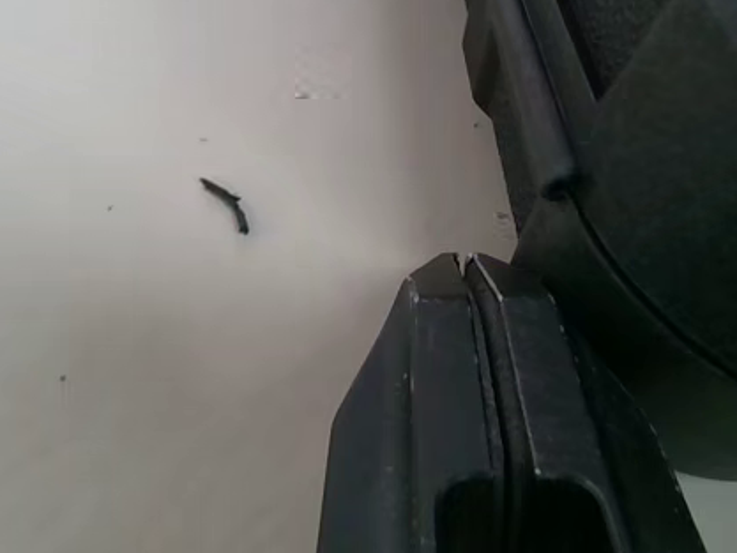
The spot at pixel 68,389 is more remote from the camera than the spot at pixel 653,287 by 3.0 centimeters.
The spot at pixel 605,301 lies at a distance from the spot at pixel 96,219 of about 7.5 centimeters.
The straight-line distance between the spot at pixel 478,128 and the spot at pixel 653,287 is 6.5 centimeters.
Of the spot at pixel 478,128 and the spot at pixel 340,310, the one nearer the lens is the spot at pixel 340,310.
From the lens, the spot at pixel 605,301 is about 7.1 centimeters away.
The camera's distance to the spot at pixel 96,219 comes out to 10.7 centimeters.
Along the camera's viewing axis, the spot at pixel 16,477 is 9.0 centimeters out.
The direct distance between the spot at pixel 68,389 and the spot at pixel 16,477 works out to 1.2 centimeters.
